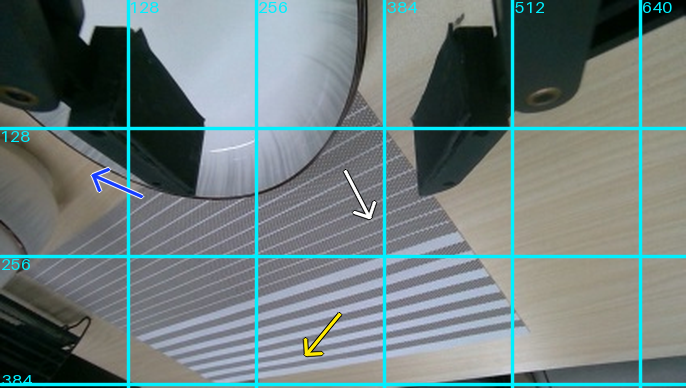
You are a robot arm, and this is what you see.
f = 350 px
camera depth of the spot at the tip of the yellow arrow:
16.5 in.
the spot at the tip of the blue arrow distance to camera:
10.8 in.
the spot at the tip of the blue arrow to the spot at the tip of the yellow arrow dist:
11.6 in.
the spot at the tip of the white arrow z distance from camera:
10.1 in.
